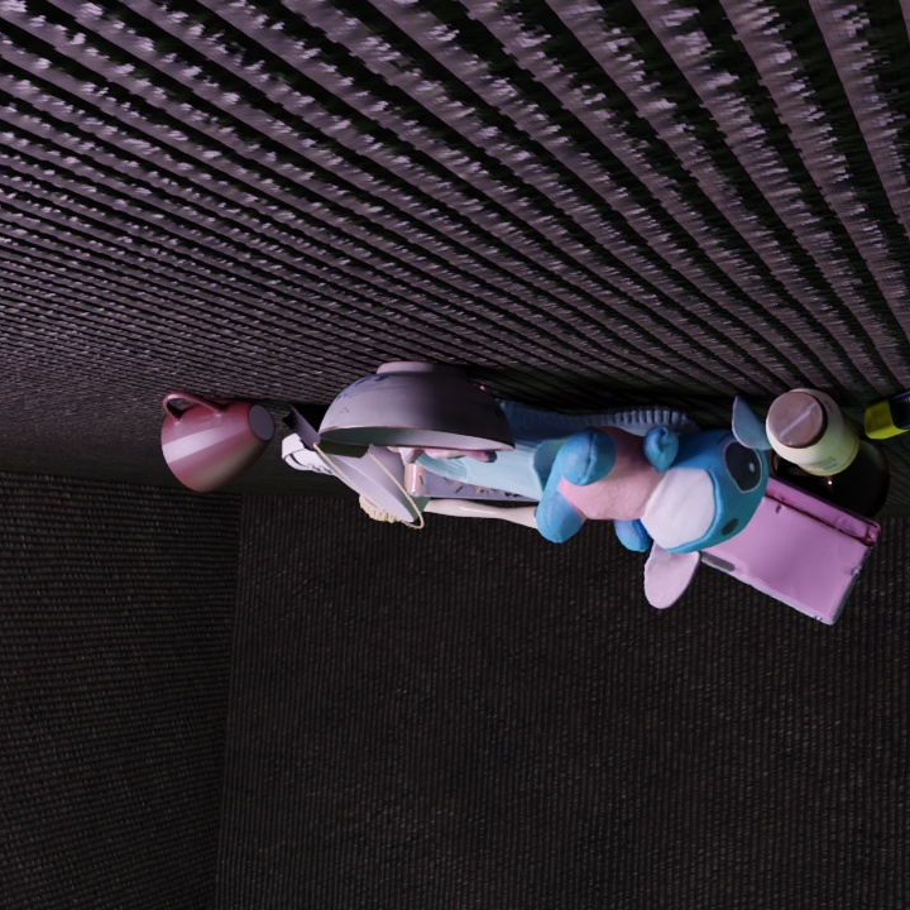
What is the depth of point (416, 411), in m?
0.83
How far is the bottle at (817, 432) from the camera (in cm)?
88.7
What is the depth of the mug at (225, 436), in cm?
110.8
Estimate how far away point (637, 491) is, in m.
0.91
